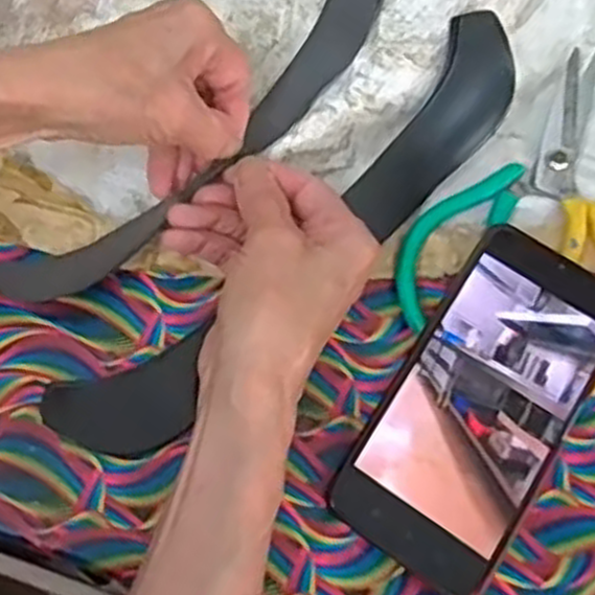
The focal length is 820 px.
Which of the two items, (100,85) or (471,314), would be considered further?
(471,314)

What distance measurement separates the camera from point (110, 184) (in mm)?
437

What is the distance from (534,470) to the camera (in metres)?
0.401

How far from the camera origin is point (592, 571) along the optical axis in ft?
1.339

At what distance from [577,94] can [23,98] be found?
305 millimetres

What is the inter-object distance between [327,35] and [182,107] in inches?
4.73

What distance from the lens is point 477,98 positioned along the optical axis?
43.3 cm

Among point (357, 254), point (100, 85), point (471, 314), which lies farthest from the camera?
point (471, 314)

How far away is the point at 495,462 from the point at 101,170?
242 millimetres

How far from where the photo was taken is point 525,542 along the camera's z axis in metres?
0.409

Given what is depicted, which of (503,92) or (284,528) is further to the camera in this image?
(503,92)

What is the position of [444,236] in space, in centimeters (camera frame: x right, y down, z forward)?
(7.6, -3.3, 44.4)

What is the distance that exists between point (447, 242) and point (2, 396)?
0.782ft

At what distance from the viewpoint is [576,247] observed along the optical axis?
44.2 centimetres

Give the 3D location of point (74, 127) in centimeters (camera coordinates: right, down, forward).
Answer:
(-9.3, -7.1, 33.1)

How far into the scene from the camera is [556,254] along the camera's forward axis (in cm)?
44.6

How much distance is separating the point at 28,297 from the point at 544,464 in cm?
25.7

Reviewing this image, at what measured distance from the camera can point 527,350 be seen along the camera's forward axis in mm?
414

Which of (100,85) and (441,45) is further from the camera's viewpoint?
(441,45)

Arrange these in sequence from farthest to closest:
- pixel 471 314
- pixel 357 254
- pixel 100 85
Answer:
1. pixel 471 314
2. pixel 357 254
3. pixel 100 85

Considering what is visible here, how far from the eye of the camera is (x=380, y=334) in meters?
0.430

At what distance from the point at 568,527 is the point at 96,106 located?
28.6cm

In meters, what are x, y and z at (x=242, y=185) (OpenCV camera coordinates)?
(-0.027, -0.055, 0.402)
